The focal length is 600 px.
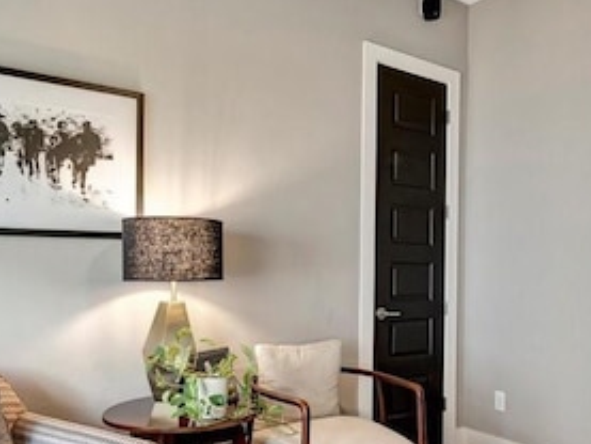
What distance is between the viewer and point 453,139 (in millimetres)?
3906

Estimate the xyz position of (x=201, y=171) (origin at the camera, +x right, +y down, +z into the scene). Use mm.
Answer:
(-432, -230, 3021)

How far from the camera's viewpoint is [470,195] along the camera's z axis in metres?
3.92

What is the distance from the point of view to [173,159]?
2.96 meters

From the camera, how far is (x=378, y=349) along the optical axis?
11.5 ft

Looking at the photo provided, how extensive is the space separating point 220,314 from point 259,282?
0.27 meters

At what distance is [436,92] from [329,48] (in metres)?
0.83

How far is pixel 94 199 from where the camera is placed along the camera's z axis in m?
2.75

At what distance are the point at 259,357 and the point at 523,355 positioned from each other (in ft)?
5.57

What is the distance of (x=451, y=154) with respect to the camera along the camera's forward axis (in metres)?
3.89

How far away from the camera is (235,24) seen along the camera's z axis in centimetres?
317

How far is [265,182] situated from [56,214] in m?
1.01

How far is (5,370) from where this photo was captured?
2512mm

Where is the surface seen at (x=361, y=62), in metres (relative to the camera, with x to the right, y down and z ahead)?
(0.41, -0.91, 3.56)

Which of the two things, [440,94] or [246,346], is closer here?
[246,346]

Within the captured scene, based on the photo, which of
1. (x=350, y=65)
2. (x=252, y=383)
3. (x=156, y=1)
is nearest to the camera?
(x=252, y=383)

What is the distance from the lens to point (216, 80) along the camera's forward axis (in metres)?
3.10

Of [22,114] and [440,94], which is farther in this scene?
[440,94]

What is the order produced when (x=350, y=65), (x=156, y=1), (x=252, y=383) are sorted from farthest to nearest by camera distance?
(x=350, y=65) → (x=156, y=1) → (x=252, y=383)

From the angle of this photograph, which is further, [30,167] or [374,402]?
[374,402]

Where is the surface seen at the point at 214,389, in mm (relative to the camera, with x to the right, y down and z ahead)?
(-298, 647, 2295)

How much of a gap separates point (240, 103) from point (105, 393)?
1.53 meters

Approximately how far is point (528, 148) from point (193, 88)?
1982mm
